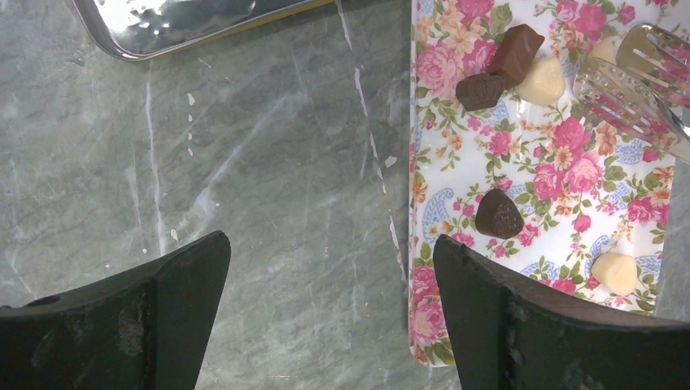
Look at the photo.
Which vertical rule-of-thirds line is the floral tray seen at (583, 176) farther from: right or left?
left

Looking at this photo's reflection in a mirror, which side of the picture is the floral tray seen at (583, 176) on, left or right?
left

